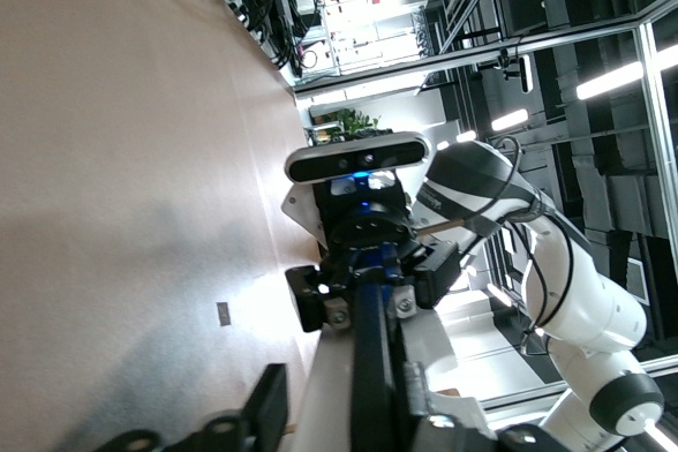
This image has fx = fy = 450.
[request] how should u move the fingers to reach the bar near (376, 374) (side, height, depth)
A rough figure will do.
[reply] Right by 12 millimeters, up by 11 millimeters, back by 14 millimeters.
